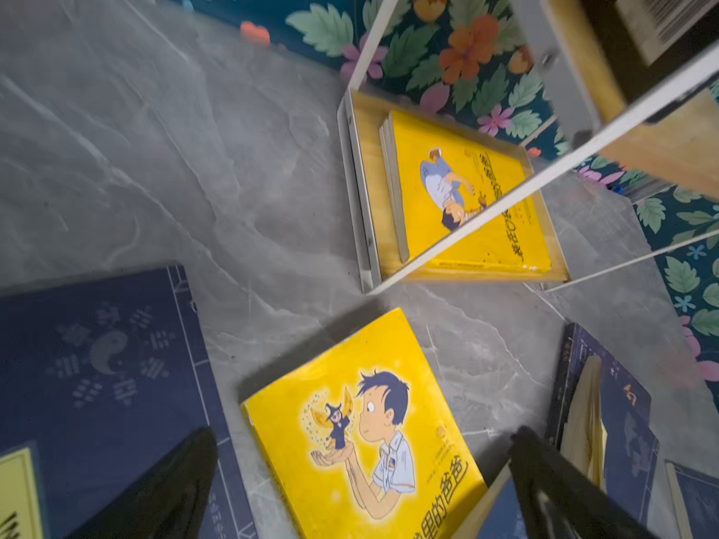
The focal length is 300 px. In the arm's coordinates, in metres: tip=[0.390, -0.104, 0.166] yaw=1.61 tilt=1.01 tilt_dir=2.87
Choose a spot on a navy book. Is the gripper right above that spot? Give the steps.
Navy book: pixel (84, 380)
Where the gripper would land: (274, 443)
Error right in the image: about -0.110 m
Error up in the image: about 0.030 m
Image right, in the arm's axes = (cos(yaw), sin(yaw)) = (cos(1.61), sin(1.61)) = (-0.039, 0.999)
Image up, in the arm's axes = (-sin(yaw), cos(yaw)) = (-0.999, -0.039)
Move = error right * image right + error up * image up = -0.110 * (-0.039, 0.999) + 0.030 * (-0.999, -0.039) = (-0.026, -0.111) m
New position = tip + move = (0.390, -0.104) + (-0.026, -0.111) = (0.364, -0.215) m
Distance to move = sqrt((-0.026)^2 + (-0.111)^2) = 0.114 m
Lined up (within 0.02 m)? 0.114 >= 0.02, so no
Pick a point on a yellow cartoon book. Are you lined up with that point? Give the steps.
Yellow cartoon book: pixel (366, 453)
Where the gripper would land: (274, 443)
Error right in the image: about 0.070 m
Error up in the image: about -0.009 m
Image right, in the arm's axes = (cos(yaw), sin(yaw)) = (cos(1.61), sin(1.61)) = (-0.039, 0.999)
Image up, in the arm's axes = (-sin(yaw), cos(yaw)) = (-0.999, -0.039)
Move = error right * image right + error up * image up = 0.070 * (-0.039, 0.999) + (-0.009) * (-0.999, -0.039) = (0.006, 0.070) m
New position = tip + move = (0.390, -0.104) + (0.006, 0.070) = (0.396, -0.034) m
Distance to move = sqrt(0.006^2 + 0.070^2) = 0.070 m
Lined up (within 0.02 m)? 0.070 >= 0.02, so no
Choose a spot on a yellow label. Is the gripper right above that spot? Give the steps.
Yellow label: pixel (12, 519)
Where the gripper would land: (274, 443)
Error right in the image: about -0.117 m
Error up in the image: about -0.029 m
Image right, in the arm's axes = (cos(yaw), sin(yaw)) = (cos(1.61), sin(1.61)) = (-0.039, 0.999)
Image up, in the arm's axes = (-sin(yaw), cos(yaw)) = (-0.999, -0.039)
Move = error right * image right + error up * image up = -0.117 * (-0.039, 0.999) + (-0.029) * (-0.999, -0.039) = (0.034, -0.116) m
New position = tip + move = (0.390, -0.104) + (0.034, -0.116) = (0.424, -0.220) m
Distance to move = sqrt(0.034^2 + (-0.116)^2) = 0.121 m
Lined up (within 0.02 m)? 0.121 >= 0.02, so no
